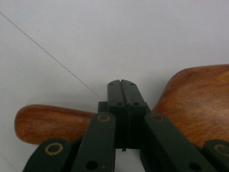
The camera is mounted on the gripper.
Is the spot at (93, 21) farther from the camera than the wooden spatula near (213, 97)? Yes
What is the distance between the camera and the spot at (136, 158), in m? 0.124 metres
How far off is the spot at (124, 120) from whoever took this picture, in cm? 7.8 centimetres
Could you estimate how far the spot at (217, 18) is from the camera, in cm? 13.3 centimetres
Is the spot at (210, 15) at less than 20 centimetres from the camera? Yes
